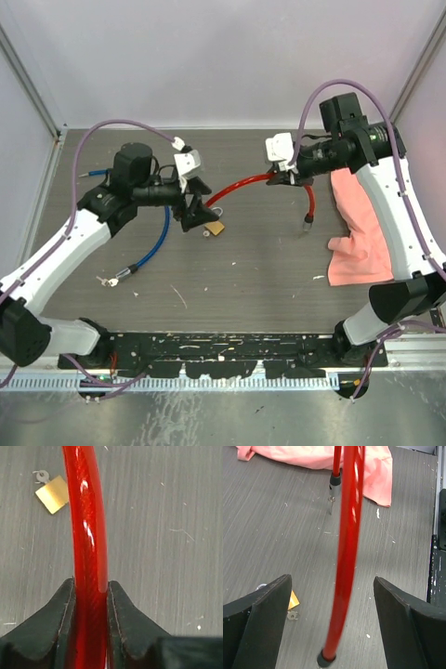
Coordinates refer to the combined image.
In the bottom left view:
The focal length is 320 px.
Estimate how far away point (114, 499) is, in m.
0.515
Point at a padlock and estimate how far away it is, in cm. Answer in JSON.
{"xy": [53, 495], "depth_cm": 45.8}
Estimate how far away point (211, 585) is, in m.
0.582
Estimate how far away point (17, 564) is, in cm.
44.9
